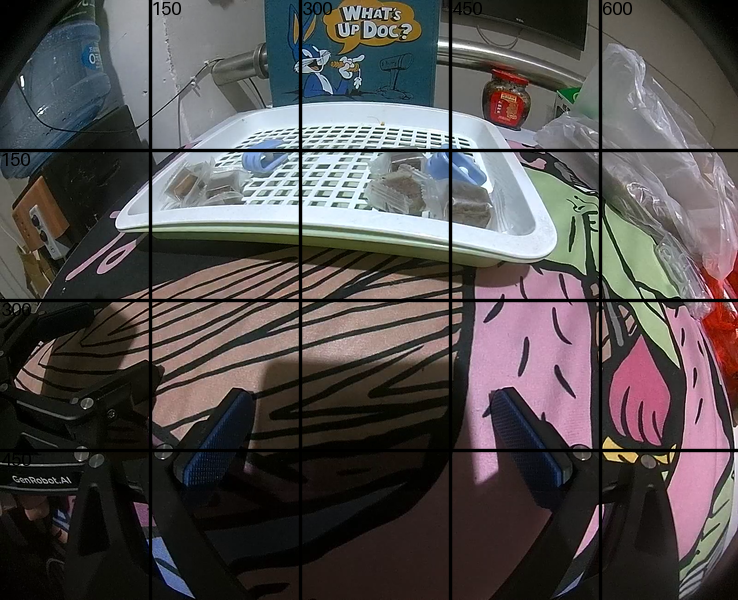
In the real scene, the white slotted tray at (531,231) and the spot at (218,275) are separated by 7.2 inches, point to point.
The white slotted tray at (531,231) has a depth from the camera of 5.2 inches.
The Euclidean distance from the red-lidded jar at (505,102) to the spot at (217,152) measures 16.7 inches.
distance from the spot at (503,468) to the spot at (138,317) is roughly 8.5 inches
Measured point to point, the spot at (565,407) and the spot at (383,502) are 3.6 inches apart.
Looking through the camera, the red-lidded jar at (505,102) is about 12.7 inches away.
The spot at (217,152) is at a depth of 9.7 inches.
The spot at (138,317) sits 5.4 inches from the camera.
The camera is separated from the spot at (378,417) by 4.3 inches.
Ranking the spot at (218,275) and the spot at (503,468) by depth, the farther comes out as the spot at (218,275).
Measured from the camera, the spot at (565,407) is 4.1 inches away.
